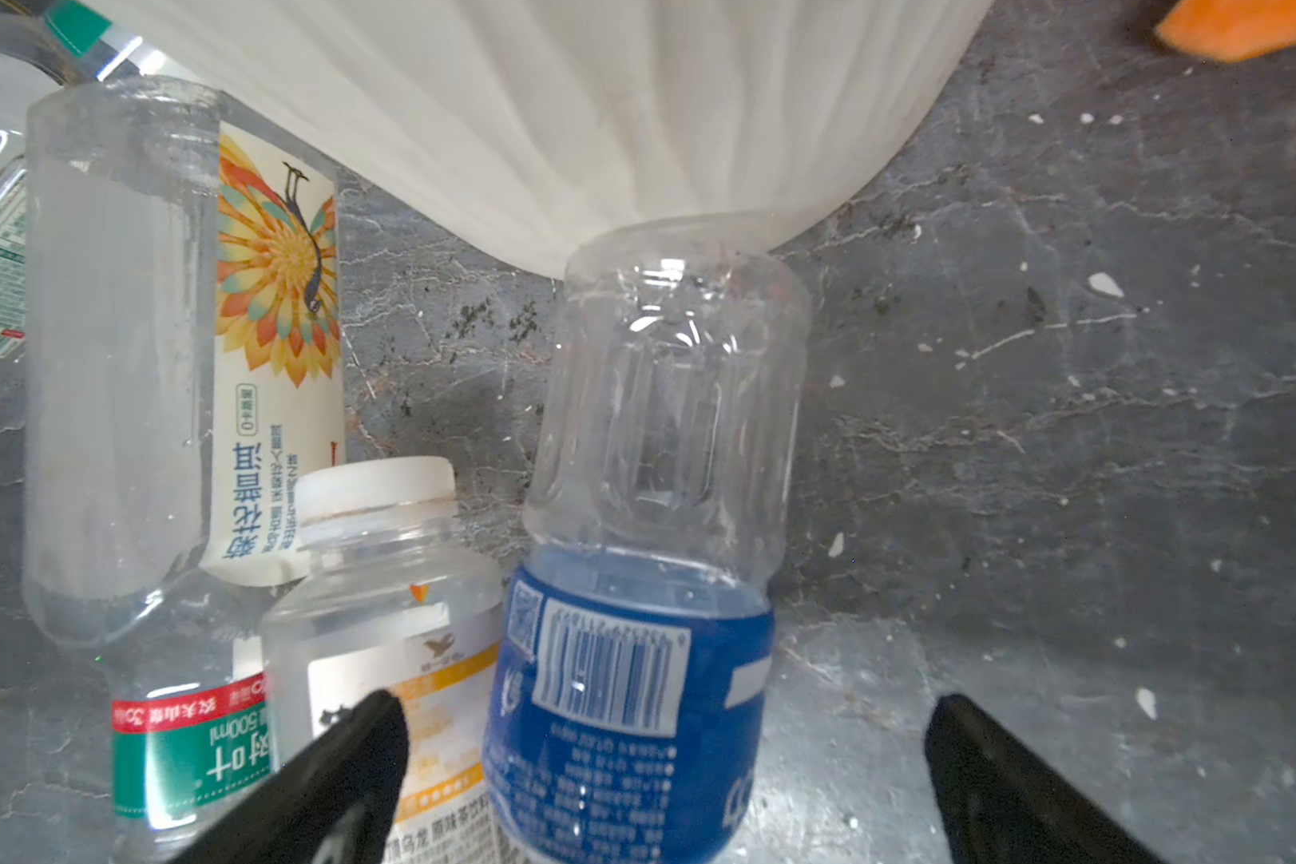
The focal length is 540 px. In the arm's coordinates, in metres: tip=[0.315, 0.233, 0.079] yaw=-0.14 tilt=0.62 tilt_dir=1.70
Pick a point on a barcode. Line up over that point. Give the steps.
Barcode: at (609, 663)
Going straight down, the gripper lands at: (670, 699)
Gap right in the image ≈ -0.011 m
Gap up in the image ≈ 0.007 m
Image right, in the arm's axes = (cos(yaw), sin(yaw)) = (cos(-0.14), sin(-0.14)) = (0.990, -0.140)
Image up, in the arm's axes = (-sin(yaw), cos(yaw)) = (0.140, 0.990)
Move = gap right × image right + gap up × image up = -0.011 × (0.990, -0.140) + 0.007 × (0.140, 0.990) = (-0.010, 0.008) m
Goal = tip + move = (0.315, 0.233) + (-0.010, 0.008) = (0.305, 0.241) m
Distance to move = √((-0.010)² + 0.008²) = 0.013 m
Lined up before the move (within 0.02 m)? 0.013 < 0.02, so yes
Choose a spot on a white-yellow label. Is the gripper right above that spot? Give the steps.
White-yellow label: at (279, 411)
Going straight down, the gripper lands at: (670, 699)
Gap right in the image ≈ -0.115 m
Gap up in the image ≈ 0.057 m
Image right, in the arm's axes = (cos(yaw), sin(yaw)) = (cos(-0.14), sin(-0.14)) = (0.990, -0.140)
Image up, in the arm's axes = (-sin(yaw), cos(yaw)) = (0.140, 0.990)
Move = gap right × image right + gap up × image up = -0.115 × (0.990, -0.140) + 0.057 × (0.140, 0.990) = (-0.106, 0.073) m
Goal = tip + move = (0.315, 0.233) + (-0.106, 0.073) = (0.209, 0.306) m
Distance to move = √((-0.106)² + 0.073²) = 0.129 m
Lined up (within 0.02 m)? 0.129 ≥ 0.02, so no
